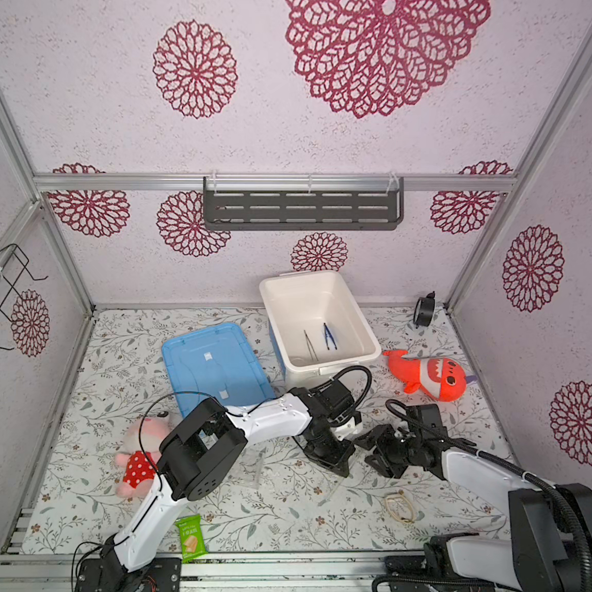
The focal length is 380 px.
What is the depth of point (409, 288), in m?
1.260
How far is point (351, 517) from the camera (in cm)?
83.3
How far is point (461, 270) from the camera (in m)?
1.182
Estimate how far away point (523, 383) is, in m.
0.976
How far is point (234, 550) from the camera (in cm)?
79.3
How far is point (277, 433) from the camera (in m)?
0.651
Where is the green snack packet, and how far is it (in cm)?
(193, 542), 78.6 cm
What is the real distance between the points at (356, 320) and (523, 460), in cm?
54.6
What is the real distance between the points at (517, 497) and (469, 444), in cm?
20.2
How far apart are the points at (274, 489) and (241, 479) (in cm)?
7.9
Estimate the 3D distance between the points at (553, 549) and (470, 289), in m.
0.923
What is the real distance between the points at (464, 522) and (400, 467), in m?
0.177
